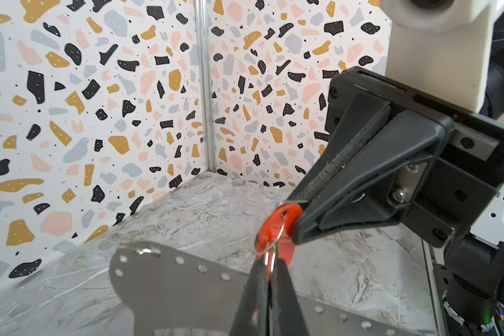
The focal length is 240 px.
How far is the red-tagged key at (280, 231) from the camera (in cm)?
11.2
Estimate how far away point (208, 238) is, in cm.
58.6
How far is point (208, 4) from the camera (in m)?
0.846
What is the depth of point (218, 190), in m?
0.806
